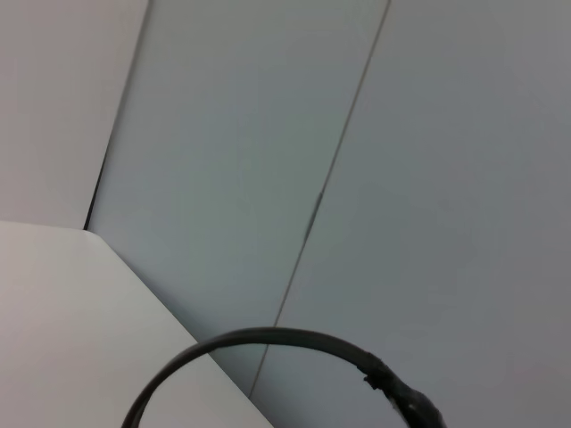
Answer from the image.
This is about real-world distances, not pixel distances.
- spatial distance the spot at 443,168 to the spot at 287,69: 21 centimeters
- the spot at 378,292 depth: 44 centimeters
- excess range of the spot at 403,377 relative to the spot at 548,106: 6 centimeters
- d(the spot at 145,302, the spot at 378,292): 31 centimeters
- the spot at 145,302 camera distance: 63 centimeters
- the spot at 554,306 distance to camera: 34 centimeters
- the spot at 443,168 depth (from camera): 40 centimeters
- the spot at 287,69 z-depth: 53 centimeters
